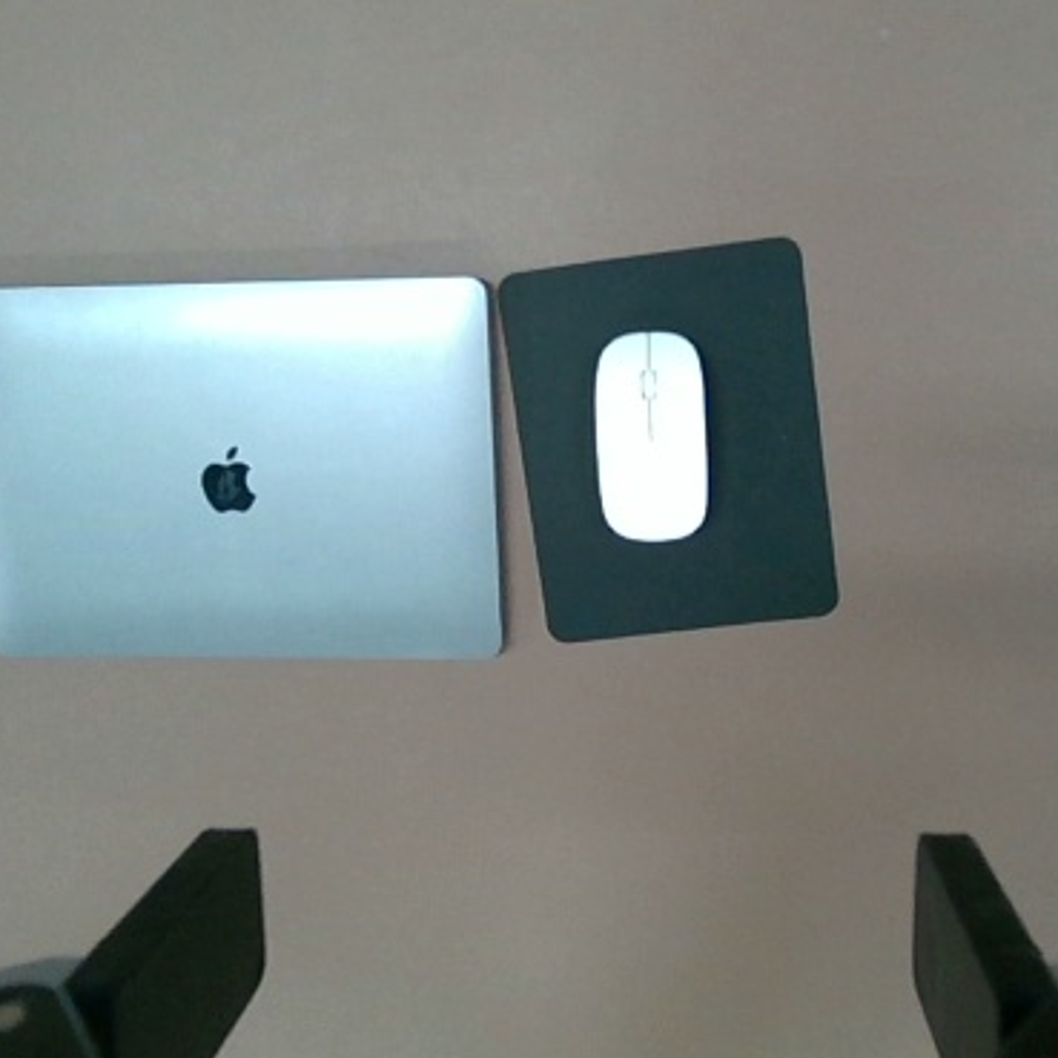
Input: From the camera's viewpoint, would 'go right of the silver laptop near x=250, y=465' be a good hint for finding the white mouse near x=652, y=379?
Output: yes
Input: For someone facing the camera, would it be right to tell them the white mouse near x=652, y=379 is on their left compared to the silver laptop near x=250, y=465?
Output: yes
Input: Should a claim that the white mouse near x=652, y=379 takes up less space than the silver laptop near x=250, y=465 be corrected?
Output: no
Input: From one position equally far from both, which of the white mouse near x=652, y=379 or the silver laptop near x=250, y=465 would still fit entirely in the frame at a tighter zoom?
Output: the white mouse
